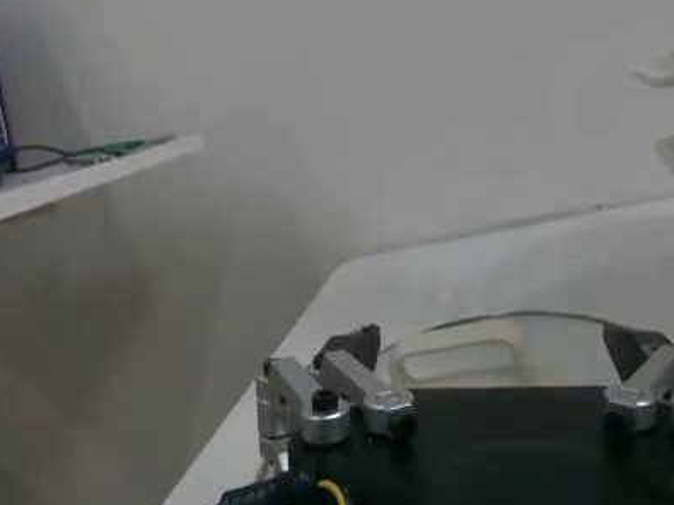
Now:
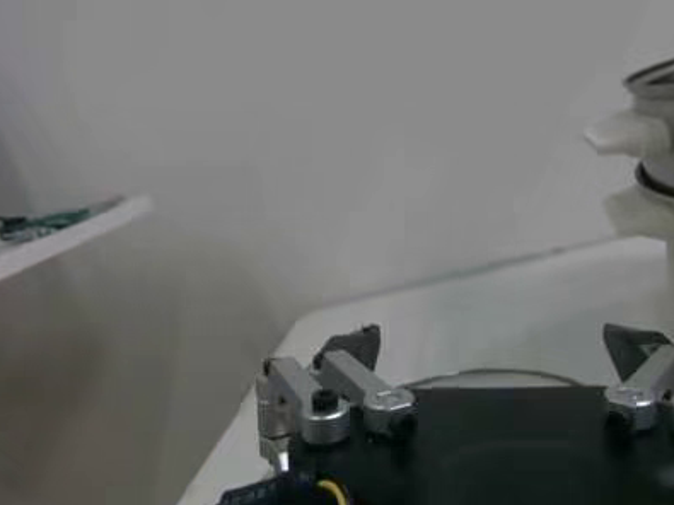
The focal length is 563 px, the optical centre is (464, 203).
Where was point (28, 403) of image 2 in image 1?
[82, 334]
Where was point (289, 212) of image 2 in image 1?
[332, 159]
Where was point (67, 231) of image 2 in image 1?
[121, 160]
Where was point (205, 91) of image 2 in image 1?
[256, 35]
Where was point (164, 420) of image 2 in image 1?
[207, 358]
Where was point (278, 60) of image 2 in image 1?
[328, 6]
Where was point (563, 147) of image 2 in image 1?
[611, 103]
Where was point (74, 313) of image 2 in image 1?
[125, 250]
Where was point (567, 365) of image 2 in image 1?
[607, 312]
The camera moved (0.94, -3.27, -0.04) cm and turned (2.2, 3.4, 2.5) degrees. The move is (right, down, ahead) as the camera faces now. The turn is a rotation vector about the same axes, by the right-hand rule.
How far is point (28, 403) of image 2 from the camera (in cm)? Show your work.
Same point in image 1: (82, 334)
Lens distortion: too large to triangulate
Depth ≈ 80.5 cm
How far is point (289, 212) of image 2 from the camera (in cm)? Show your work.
Same point in image 1: (332, 159)
Lens distortion: small
Without the rotation = (332, 159) rotated by (-2.2, -3.4, -2.5) degrees = (295, 187)
Shift in y = 187 − 212 = -25 px
Pixels from centre = 187 − 203 = -16 px
Depth = (focal length × move down − pixels from centre × move ahead) / shift = (563 × (-3.27) − (-16) × (-0.04)) / (-25) = (-1841.01 − 0.64) / (-25) = -1841.65 / (-25) = 73.7 cm
